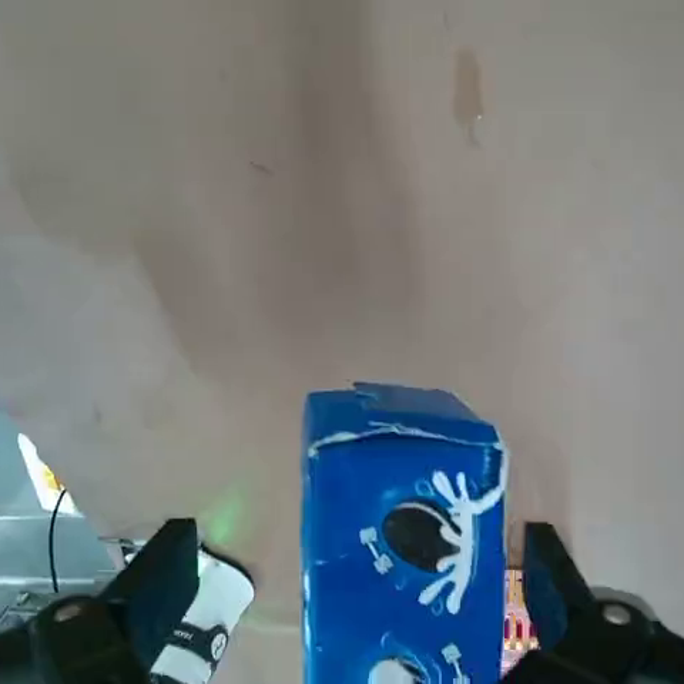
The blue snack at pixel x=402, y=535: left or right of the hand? Right.
